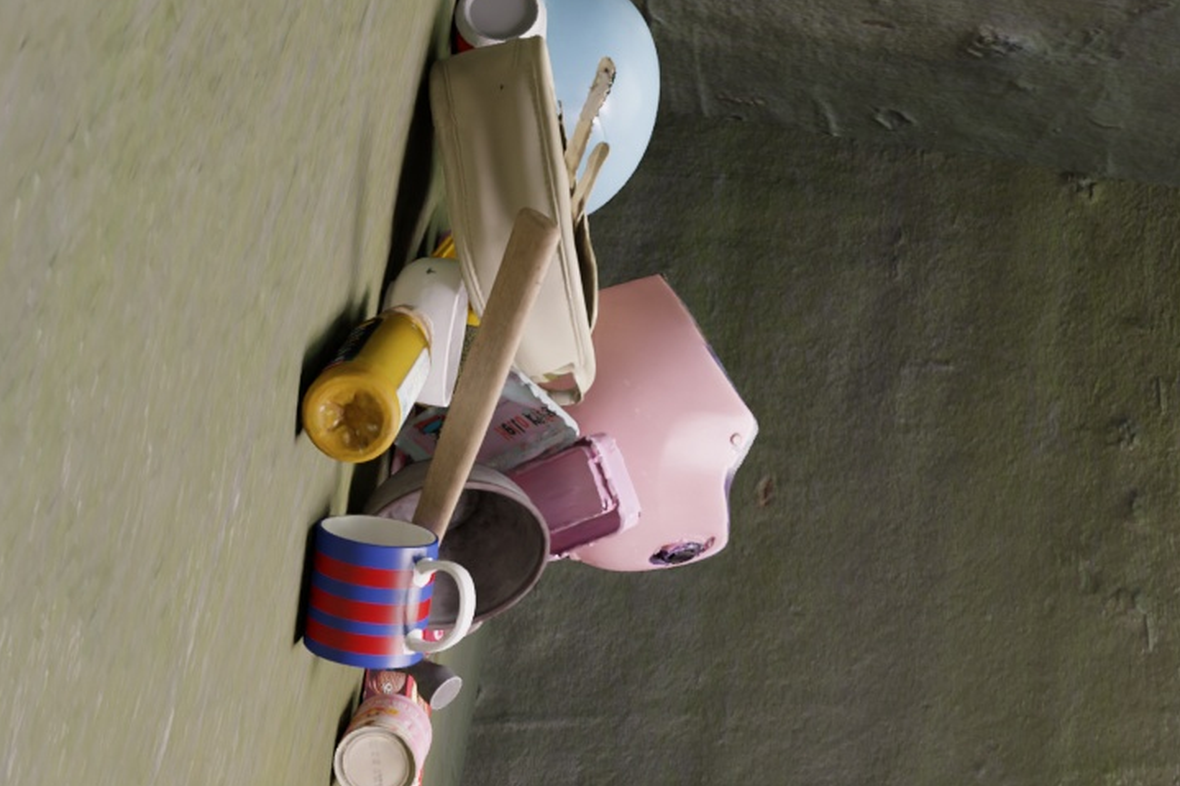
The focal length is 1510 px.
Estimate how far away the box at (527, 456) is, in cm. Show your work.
Opposite edges: (427, 409), (614, 535)
Physical size ~ 16.9 cm
Apparent size = sqrt((614 - 427)**2 + (535 - 409)**2) = 225 px
Depth = focal length * physical size / apparent size = 1510 * 16.9 / 225 = 113.4 cm
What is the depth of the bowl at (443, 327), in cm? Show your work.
Opposite edges: (406, 266), (447, 405)
Physical size ~ 10.2 cm
Apparent size = sqrt((447 - 406)**2 + (405 - 266)**2) = 145 px
Depth = focal length * physical size / apparent size = 1510 * 10.2 / 145 = 106.2 cm
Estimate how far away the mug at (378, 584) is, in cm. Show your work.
Opposite edges: (306, 592), (476, 593)
Physical size ~ 10.3 cm
Apparent size = sqrt((476 - 306)**2 + (593 - 592)**2) = 170 px
Depth = focal length * physical size / apparent size = 1510 * 10.3 / 170 = 91.5 cm
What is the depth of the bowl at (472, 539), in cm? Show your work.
Opposite edges: (421, 461), (512, 607)
Physical size ~ 12.3 cm
Apparent size = sqrt((512 - 421)**2 + (607 - 461)**2) = 172 px
Depth = focal length * physical size / apparent size = 1510 * 12.3 / 172 = 108.0 cm
